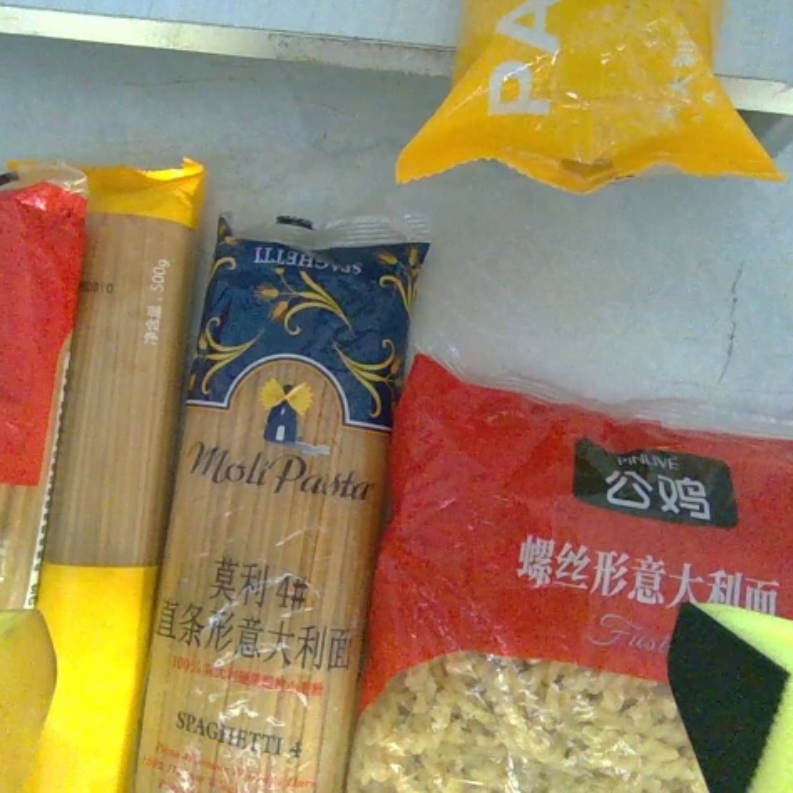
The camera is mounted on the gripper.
Would a small pan to the right move the yellow pack @ (584, 82) closer to the edge of the picture?
No.
If the wrist camera rolled 180 degrees about its lens axis, on which side of the yellow pack @ (584, 82) would the dark pack @ (283, 542) appear, left or right?
Right.
